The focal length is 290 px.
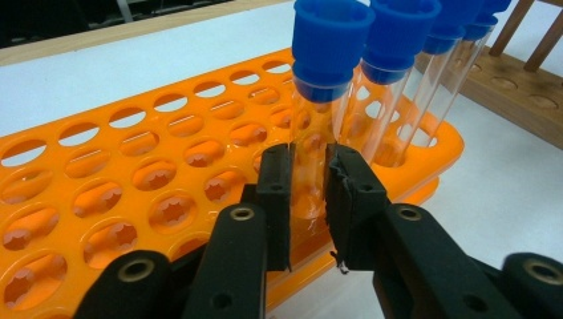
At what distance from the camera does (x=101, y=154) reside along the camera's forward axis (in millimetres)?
129

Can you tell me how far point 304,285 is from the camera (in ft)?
0.356

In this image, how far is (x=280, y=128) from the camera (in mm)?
142

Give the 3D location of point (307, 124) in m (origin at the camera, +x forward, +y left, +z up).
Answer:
(0.068, -0.006, 0.008)

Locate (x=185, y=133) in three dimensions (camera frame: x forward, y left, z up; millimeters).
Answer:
(142, 48, 13)

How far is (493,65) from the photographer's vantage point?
0.247 meters

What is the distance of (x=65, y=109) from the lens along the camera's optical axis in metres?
0.227

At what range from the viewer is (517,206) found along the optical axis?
0.168 metres

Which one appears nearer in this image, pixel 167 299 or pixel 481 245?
pixel 167 299

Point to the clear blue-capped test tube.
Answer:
(316,133)

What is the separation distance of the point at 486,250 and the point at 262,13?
0.339 m

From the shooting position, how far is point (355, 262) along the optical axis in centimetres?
7.7

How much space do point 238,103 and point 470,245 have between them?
0.144 meters

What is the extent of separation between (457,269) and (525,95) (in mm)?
238

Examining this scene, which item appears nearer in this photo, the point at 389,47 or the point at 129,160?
the point at 389,47

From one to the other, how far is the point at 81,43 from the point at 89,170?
309 mm

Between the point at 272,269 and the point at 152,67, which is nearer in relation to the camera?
the point at 272,269

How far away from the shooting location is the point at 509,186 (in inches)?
6.99
